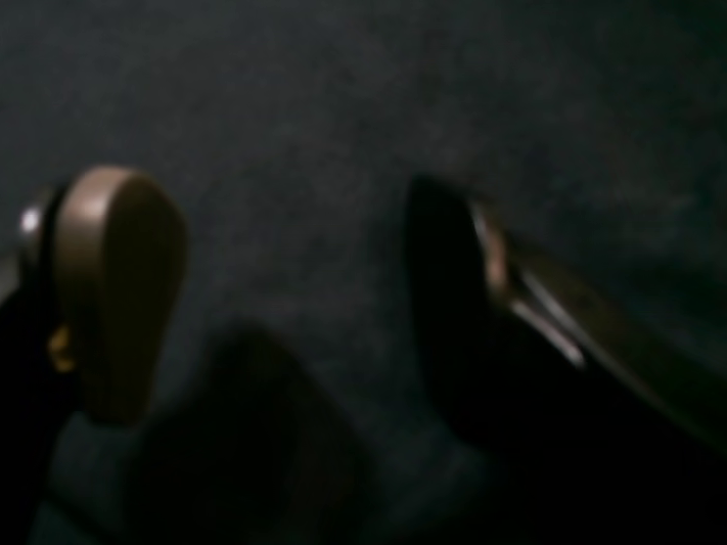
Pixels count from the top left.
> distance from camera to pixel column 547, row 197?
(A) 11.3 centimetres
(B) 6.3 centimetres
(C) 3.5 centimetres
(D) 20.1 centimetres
(A) 11.3 centimetres
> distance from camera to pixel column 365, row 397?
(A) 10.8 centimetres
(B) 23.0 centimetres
(A) 10.8 centimetres
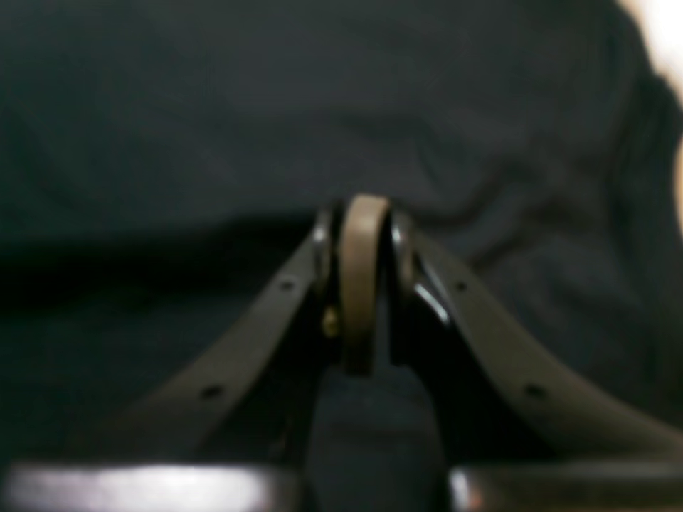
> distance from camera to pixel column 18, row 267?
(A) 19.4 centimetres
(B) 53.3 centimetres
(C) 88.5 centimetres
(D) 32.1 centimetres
(A) 19.4 centimetres
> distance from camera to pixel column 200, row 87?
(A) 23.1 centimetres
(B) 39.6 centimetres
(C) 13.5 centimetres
(A) 23.1 centimetres
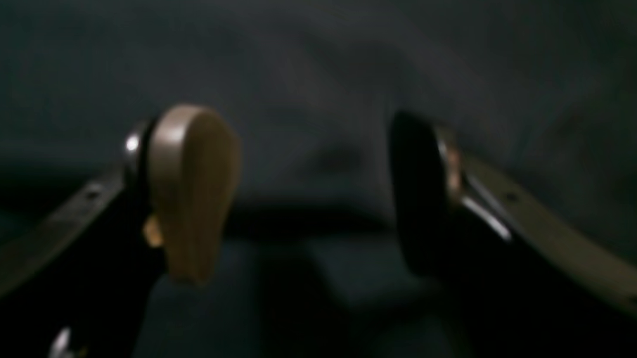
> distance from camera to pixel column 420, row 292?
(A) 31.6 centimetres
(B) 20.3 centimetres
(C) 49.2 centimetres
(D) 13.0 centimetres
(D) 13.0 centimetres
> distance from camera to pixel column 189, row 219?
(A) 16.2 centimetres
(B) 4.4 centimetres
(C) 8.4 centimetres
(C) 8.4 centimetres
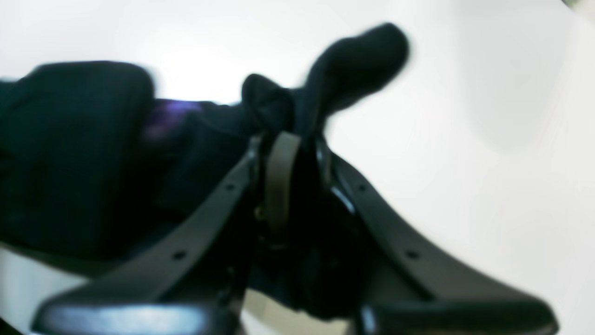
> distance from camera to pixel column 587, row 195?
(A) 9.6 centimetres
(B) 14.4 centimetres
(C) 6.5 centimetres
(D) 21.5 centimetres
(D) 21.5 centimetres
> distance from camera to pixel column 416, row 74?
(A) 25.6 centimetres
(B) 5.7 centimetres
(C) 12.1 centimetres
(A) 25.6 centimetres
